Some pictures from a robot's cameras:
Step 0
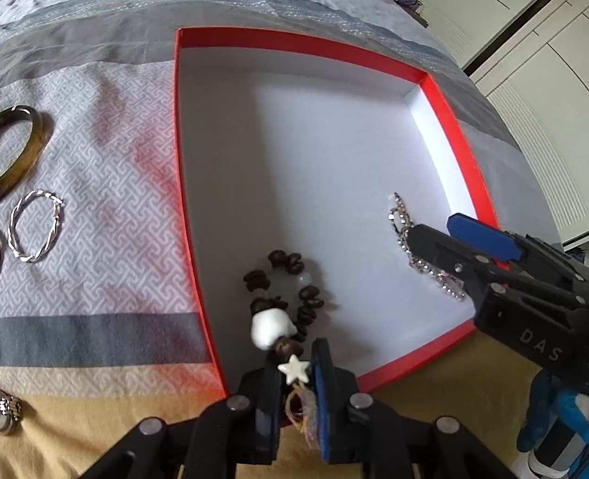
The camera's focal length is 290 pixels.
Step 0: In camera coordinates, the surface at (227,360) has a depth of 113 millimetres.
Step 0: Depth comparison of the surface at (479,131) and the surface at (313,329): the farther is the surface at (479,131).
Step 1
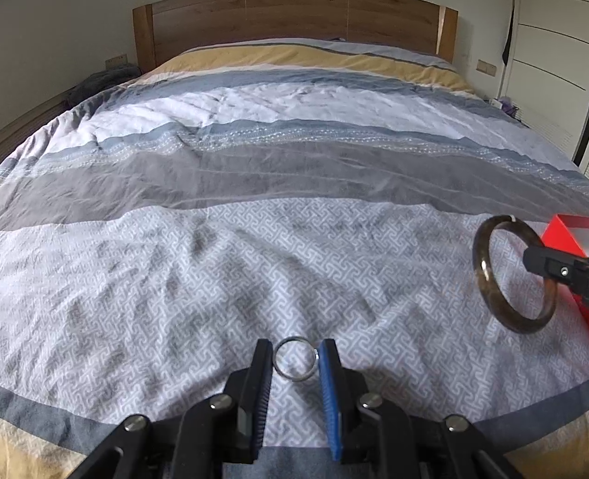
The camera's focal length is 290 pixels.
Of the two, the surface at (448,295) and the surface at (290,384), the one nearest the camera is the surface at (290,384).
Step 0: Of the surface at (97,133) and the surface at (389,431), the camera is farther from the surface at (97,133).
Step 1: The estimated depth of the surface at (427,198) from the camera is 243 millimetres.
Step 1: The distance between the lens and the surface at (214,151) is 331 millimetres.
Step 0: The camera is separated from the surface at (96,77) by 141 millimetres.
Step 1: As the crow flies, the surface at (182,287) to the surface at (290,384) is 90 millimetres.
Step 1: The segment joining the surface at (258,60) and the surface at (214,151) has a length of 912 millimetres.
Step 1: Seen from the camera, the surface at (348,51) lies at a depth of 1084 millimetres.
